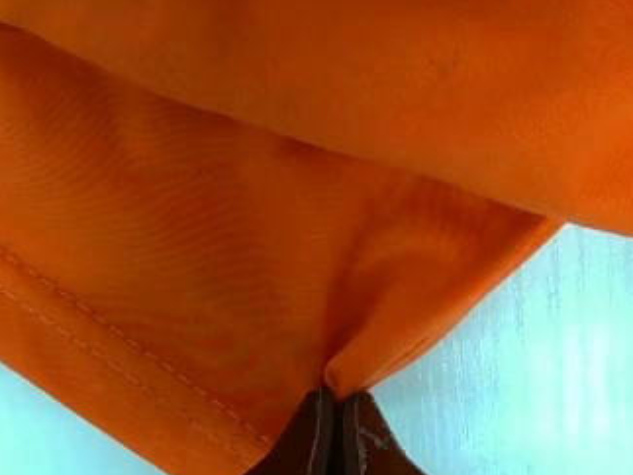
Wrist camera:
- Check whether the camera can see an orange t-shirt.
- Yes.
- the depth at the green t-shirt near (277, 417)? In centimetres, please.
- I don't see any green t-shirt in this image.
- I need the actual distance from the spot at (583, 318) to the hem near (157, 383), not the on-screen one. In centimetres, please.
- Between the spot at (583, 318) and the hem near (157, 383), the distance is 8.1 centimetres.
